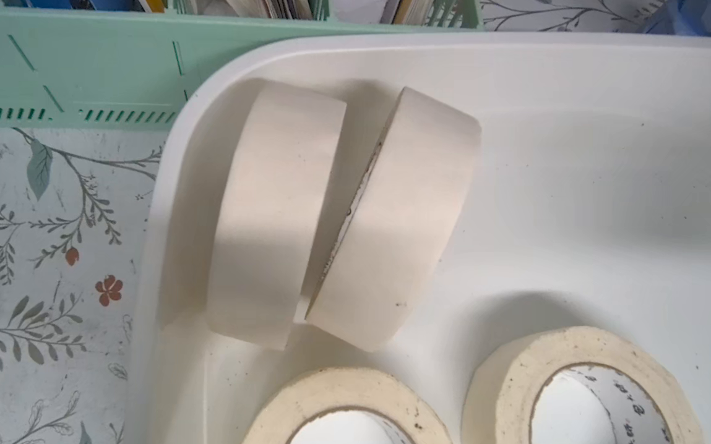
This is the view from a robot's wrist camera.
Which would the camera see as farther away: the spot at 251,203 or the spot at 687,116?
Answer:
spot at 687,116
Okay, the spot at 546,297 versus the spot at 174,39: which one's closer to the camera?
Answer:
spot at 174,39
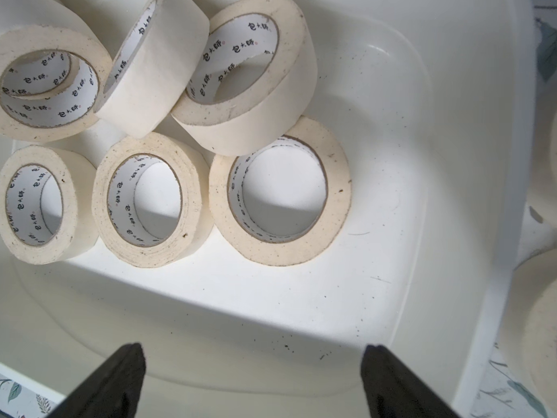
Which would the camera see as farther away: the spot at 279,116 or the spot at 343,288?
Answer:
spot at 343,288
Okay, the spot at 271,87 versus the spot at 1,279: which one's closer to the camera?
Answer:
spot at 271,87
